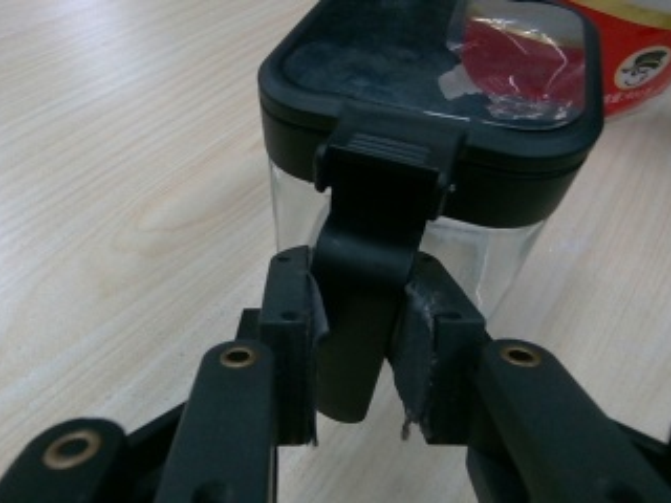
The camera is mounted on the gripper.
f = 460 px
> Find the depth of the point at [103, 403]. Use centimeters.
13.8 centimeters.
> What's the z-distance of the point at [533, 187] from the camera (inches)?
3.1 inches.
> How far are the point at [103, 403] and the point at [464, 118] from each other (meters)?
0.132 meters.
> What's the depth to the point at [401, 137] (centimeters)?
7.6 centimeters.
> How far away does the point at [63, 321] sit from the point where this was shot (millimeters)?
156 millimeters.
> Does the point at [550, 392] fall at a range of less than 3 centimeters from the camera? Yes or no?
No.
